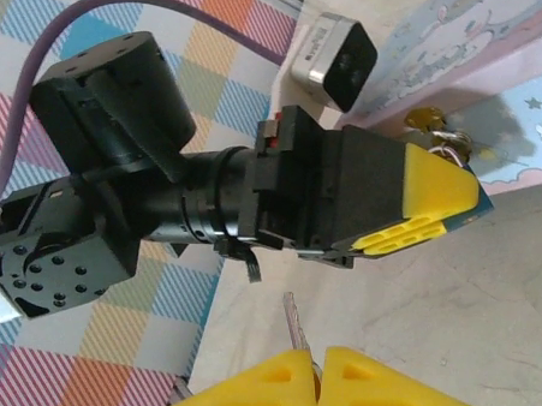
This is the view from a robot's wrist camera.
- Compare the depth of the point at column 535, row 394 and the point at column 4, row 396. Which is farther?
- the point at column 4, row 396
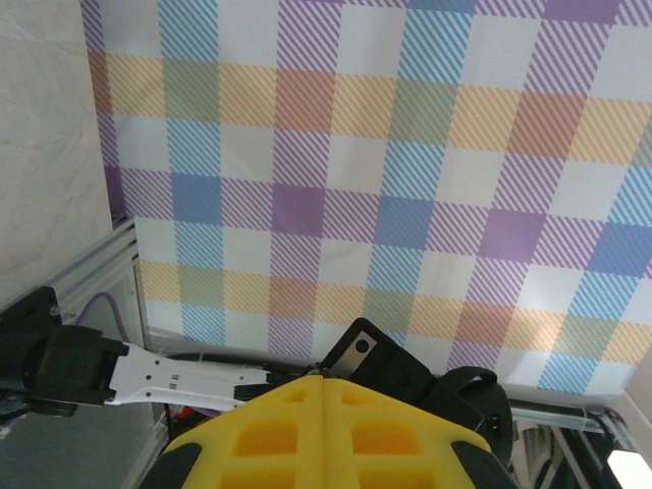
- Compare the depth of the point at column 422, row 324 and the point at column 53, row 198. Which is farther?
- the point at column 422, row 324
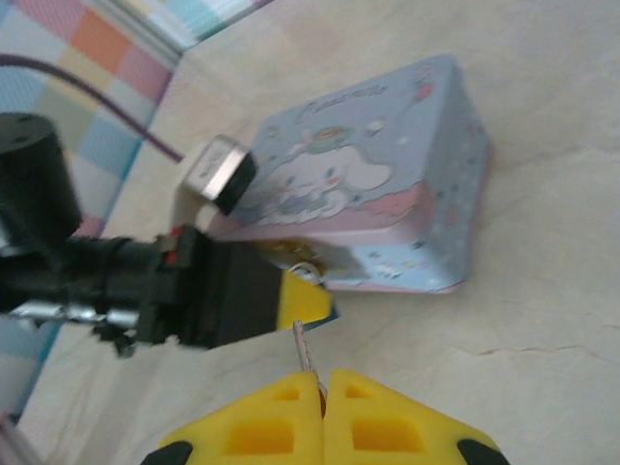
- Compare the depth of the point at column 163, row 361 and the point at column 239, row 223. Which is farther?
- the point at column 163, row 361
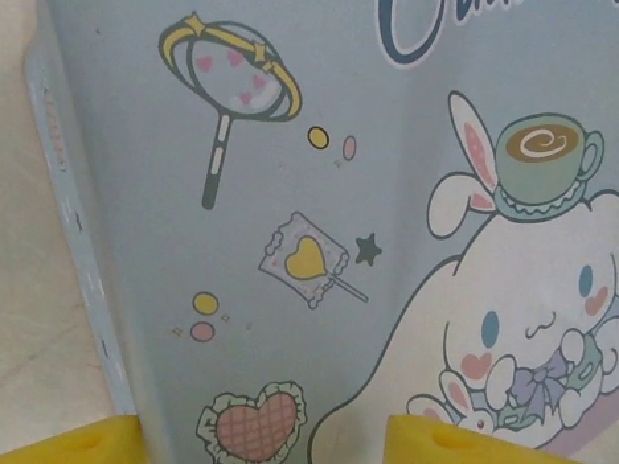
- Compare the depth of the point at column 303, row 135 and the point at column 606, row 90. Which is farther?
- the point at column 606, row 90
